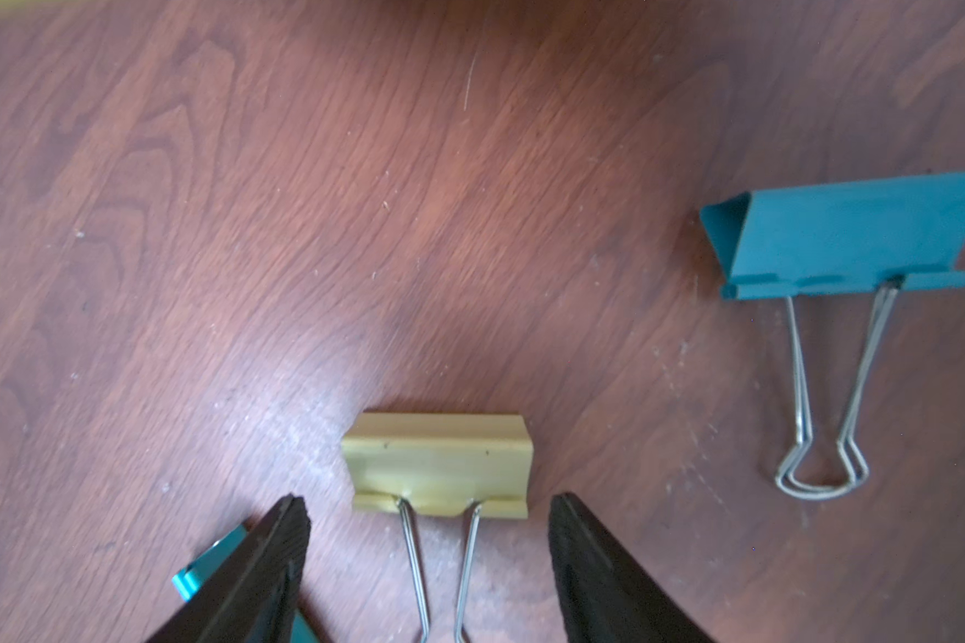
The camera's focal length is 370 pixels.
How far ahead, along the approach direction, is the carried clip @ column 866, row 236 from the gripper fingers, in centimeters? About 2.6 centimeters
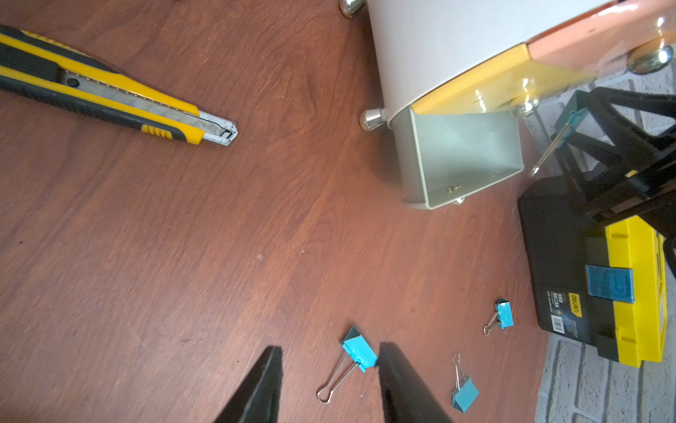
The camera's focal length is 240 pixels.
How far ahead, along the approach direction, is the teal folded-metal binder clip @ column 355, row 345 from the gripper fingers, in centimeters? About 11.9 centimeters
